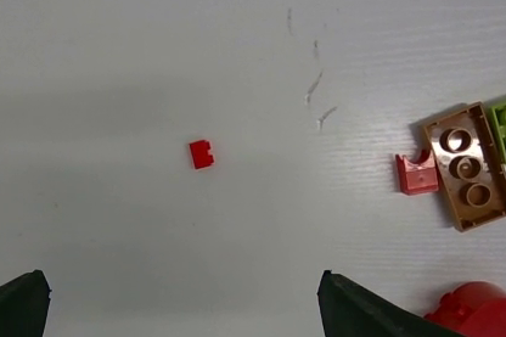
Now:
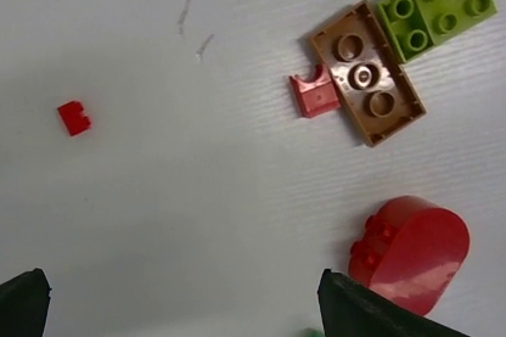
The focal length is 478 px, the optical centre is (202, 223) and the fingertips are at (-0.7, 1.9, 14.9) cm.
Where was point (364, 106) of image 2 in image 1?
[460, 193]
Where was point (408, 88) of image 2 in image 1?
[505, 186]
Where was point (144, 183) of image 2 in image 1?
[246, 220]
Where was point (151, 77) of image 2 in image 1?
[274, 132]
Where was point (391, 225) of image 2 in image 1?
[466, 305]
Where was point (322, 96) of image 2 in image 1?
[425, 178]
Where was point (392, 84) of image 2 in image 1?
[490, 179]
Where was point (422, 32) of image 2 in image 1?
out of view
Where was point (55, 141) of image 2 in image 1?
[178, 171]
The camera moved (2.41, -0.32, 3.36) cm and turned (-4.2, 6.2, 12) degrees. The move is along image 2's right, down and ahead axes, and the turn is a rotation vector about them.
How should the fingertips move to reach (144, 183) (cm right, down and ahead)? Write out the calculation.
Match in image 1: (246, 220)
Lens distortion: small
Without the rotation = (246, 220) rotated by (4.2, -6.2, -12) degrees = (189, 181)
Disparity in x = 189 - 144 = 45 px
Pixels from centre = 189 - 202 = -13 px
Depth = (focal length * move right - pixels from centre * move ahead) / disparity = (478 * 2.41 - (-13) * 3.36) / 45 = (1151.98 - (-43.68)) / 45 = 1195.66 / 45 = 26.6 cm
Right of the camera = (x - centre x) * depth / focal length = (144 - 202) * 26.6 / 478 = -3.2 cm
Down from the camera = (y - centre y) * depth / focal length = (183 - 223) * 26.6 / 478 = -2.2 cm
From the fingertips = (right, down, depth) - fingertips = (-3.2, -2.2, 26.6) - (-0.7, 1.9, 14.9) = (-2.5, -4.1, 11.7) cm
Would the fingertips close on that exact spot? no
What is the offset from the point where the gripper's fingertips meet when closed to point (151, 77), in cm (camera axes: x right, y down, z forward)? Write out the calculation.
Match in image 1: (274, 132)
Lens distortion: small
Without the rotation = (274, 132) rotated by (4.2, -6.2, -12) degrees = (199, 88)
Disparity in x = 199 - 151 = 48 px
Pixels from centre = 199 - 202 = -3 px
Depth = (focal length * move right - pixels from centre * move ahead) / disparity = (478 * 2.41 - (-3) * 3.36) / 48 = (1151.98 - (-10.08)) / 48 = 1162.06 / 48 = 24.2 cm
Right of the camera = (x - centre x) * depth / focal length = (151 - 202) * 24.2 / 478 = -2.6 cm
Down from the camera = (y - centre y) * depth / focal length = (77 - 223) * 24.2 / 478 = -7.4 cm
From the fingertips = (right, down, depth) - fingertips = (-2.6, -7.4, 24.2) - (-0.7, 1.9, 14.9) = (-1.9, -9.3, 9.3) cm
Would the fingertips close on that exact spot? no
